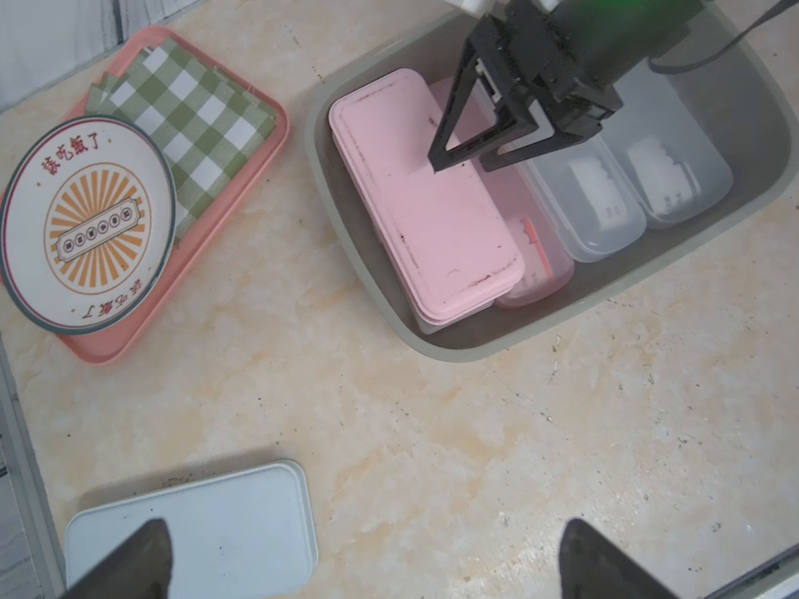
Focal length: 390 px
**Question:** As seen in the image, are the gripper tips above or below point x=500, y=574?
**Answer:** above

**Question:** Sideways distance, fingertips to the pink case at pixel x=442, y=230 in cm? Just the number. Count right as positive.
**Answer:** +7.3

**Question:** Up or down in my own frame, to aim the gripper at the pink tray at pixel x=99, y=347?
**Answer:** down

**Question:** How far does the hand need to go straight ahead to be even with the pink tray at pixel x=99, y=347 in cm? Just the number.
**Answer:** 25.7

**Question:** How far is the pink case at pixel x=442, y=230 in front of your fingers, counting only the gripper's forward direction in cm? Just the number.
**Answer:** 24.0

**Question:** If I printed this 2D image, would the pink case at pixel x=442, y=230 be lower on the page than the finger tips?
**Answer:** no

